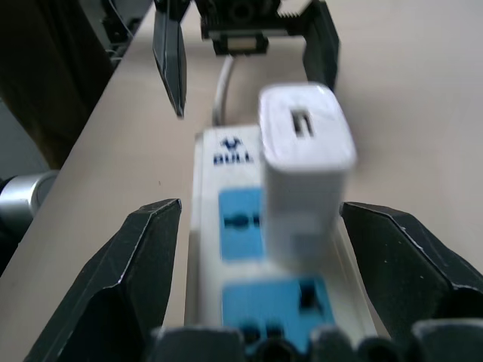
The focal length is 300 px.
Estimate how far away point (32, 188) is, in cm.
26.0
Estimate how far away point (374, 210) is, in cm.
8.1
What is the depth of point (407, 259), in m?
0.068
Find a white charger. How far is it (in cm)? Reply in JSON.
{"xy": [307, 143], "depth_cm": 8.0}
